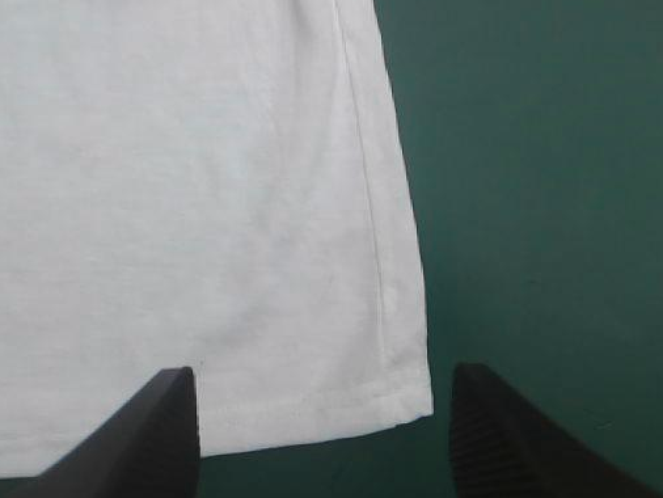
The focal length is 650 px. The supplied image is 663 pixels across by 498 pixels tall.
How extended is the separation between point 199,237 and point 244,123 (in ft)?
0.175

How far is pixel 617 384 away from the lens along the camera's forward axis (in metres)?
0.268

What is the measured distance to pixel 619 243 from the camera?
0.268m

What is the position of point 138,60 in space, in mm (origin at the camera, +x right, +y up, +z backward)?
(-85, 83, -284)

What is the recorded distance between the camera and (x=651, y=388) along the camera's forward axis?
26.7 cm

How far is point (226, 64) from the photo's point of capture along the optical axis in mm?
280

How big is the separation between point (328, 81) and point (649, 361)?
0.174 metres

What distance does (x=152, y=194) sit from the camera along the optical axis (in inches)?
11.10

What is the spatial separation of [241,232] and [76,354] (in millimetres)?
91

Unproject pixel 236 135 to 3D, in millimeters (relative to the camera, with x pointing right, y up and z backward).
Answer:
(-41, 49, -280)

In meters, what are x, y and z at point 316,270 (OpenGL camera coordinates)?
(-0.006, -0.009, -0.276)

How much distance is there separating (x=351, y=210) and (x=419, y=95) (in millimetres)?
57

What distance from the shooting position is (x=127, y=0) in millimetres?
285

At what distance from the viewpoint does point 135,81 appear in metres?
0.284

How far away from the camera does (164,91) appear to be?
0.282 meters

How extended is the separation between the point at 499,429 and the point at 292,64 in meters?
0.216

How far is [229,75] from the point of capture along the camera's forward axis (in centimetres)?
28.0

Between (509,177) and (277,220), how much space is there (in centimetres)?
9.9
